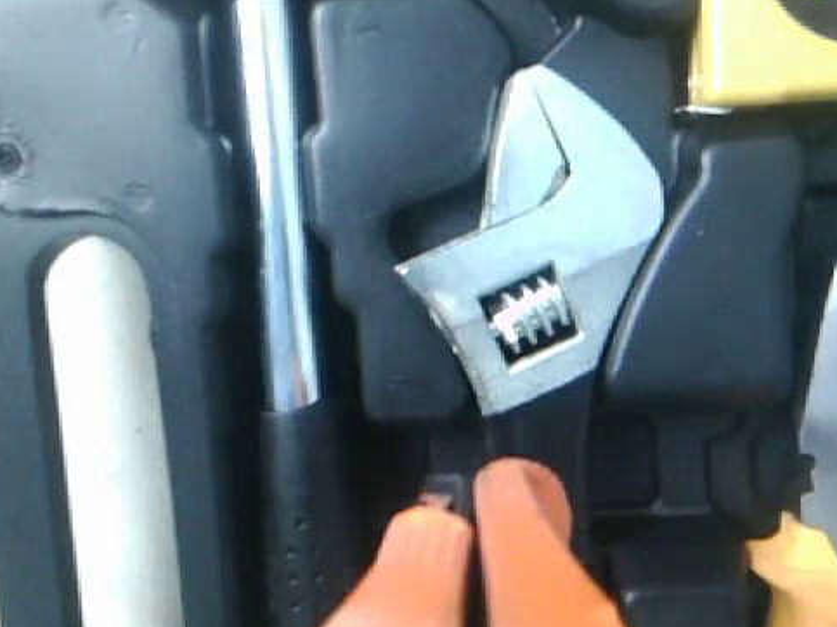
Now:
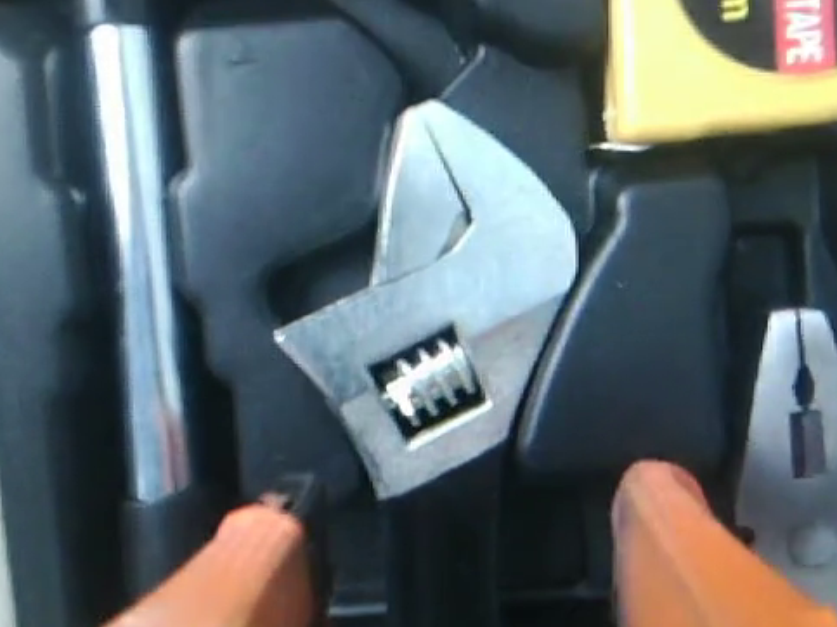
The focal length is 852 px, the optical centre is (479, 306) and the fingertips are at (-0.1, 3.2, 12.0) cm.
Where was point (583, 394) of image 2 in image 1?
[665, 330]
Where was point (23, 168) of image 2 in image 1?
[181, 118]
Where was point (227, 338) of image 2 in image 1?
[352, 271]
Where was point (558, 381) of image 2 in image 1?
[643, 318]
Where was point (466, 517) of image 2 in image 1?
[558, 434]
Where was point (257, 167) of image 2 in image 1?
[379, 122]
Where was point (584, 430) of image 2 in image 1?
[665, 362]
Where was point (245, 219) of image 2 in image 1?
[368, 167]
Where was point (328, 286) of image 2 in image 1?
[439, 228]
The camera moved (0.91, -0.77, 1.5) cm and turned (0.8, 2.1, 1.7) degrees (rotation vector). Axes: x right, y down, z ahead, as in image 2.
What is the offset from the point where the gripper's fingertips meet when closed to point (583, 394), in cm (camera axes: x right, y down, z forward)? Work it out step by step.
Match in image 1: (665, 330)
Lens distortion: small
Without the rotation = (665, 330) rotated by (-0.8, -2.1, -1.7) degrees = (633, 337)
Shift in y = 337 − 394 = -57 px
Pixels from centre = 337 − 306 = 31 px
Depth = (focal length × move down − pixels from centre × move ahead) ÷ shift = (852 × (-0.77) − 31 × 1.5) ÷ (-57) = (-656.04 − 46.5) ÷ (-57) = -702.54 ÷ (-57) = 12.3 cm
Right of the camera = (x − centre x) × depth ÷ focal length = (583 − 479) × 12.3 ÷ 852 = 1.5 cm
Down from the camera = (y − centre y) × depth ÷ focal length = (394 − 306) × 12.3 ÷ 852 = 1.3 cm
From the fingertips = (right, down, depth) − fingertips = (1.5, 1.3, 12.3) − (-0.1, 3.2, 12.0) = (1.6, -1.9, 0.3) cm
Would the fingertips close on that exact spot? maybe
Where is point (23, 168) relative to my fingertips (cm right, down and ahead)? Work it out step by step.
Match in image 1: (181, 118)
Lens distortion: small
Without the rotation = (181, 118) rotated by (-0.8, -2.1, -1.7) degrees = (141, 137)
Shift in x = 141 − 23 = 118 px
Pixels from centre = 141 − 479 = -338 px
Depth = (focal length × move right − pixels from centre × move ahead) ÷ shift = (852 × 0.91 − (-338) × 1.5) ÷ 118 = (775.32 − (-507)) ÷ 118 = 1282.32 ÷ 118 = 10.9 cm
Right of the camera = (x − centre x) × depth ÷ focal length = (23 − 479) × 10.9 ÷ 852 = -5.8 cm
Down from the camera = (y − centre y) × depth ÷ focal length = (168 − 306) × 10.9 ÷ 852 = -1.8 cm
From the fingertips = (right, down, depth) − fingertips = (-5.8, -1.8, 10.9) − (-0.1, 3.2, 12.0) = (-5.7, -5.0, -1.1) cm
Would the fingertips close on that exact spot? no
